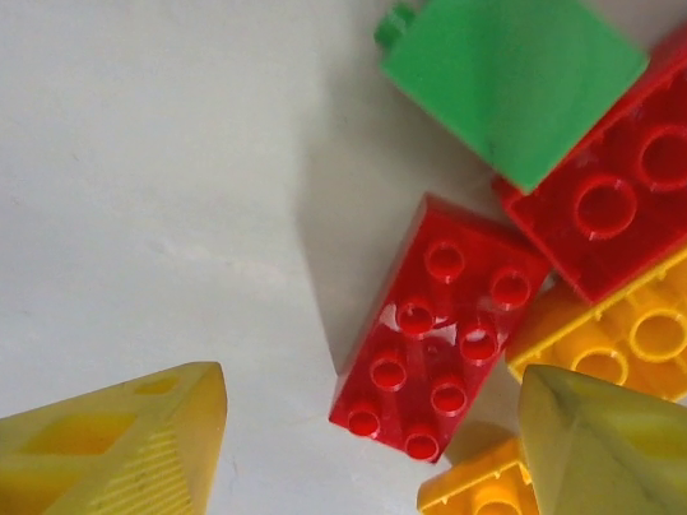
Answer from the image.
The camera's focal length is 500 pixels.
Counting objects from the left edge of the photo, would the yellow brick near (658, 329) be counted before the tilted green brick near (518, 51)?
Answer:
no
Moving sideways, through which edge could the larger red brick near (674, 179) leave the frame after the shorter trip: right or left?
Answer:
right
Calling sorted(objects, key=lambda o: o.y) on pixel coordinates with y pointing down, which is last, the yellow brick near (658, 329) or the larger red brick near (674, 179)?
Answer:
the yellow brick
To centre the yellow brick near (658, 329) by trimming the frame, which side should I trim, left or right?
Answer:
left
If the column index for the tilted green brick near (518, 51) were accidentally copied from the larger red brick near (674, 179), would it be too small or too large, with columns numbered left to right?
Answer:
too large
